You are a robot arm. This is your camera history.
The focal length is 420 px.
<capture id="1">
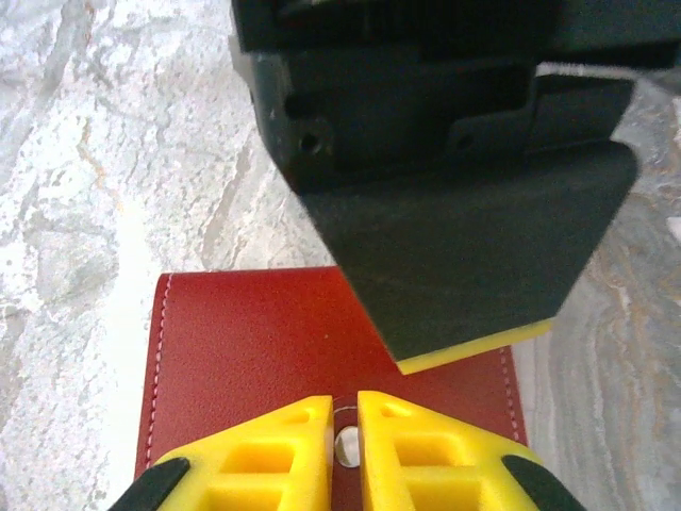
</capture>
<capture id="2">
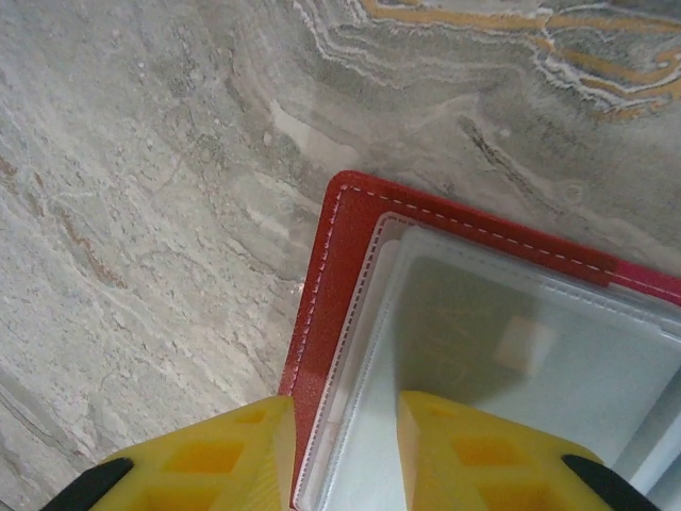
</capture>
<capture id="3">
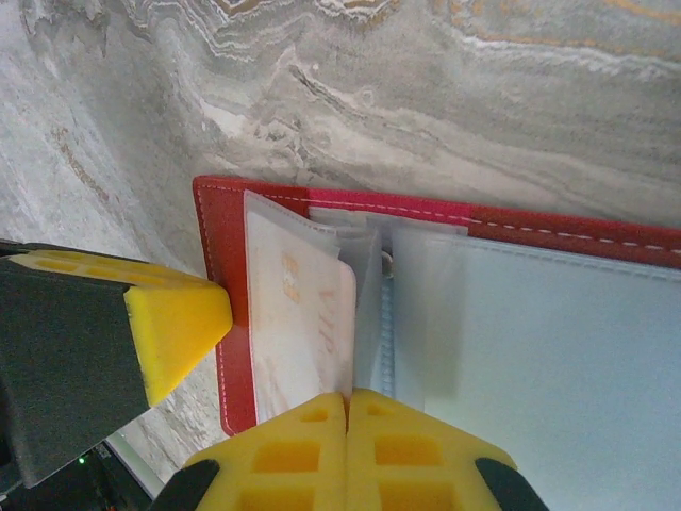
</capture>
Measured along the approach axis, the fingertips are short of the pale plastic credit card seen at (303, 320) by 1.9cm.
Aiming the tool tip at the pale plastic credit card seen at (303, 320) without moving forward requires 1.1cm left and 1.3cm up.
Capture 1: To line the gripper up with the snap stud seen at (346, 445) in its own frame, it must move 2.2cm down.
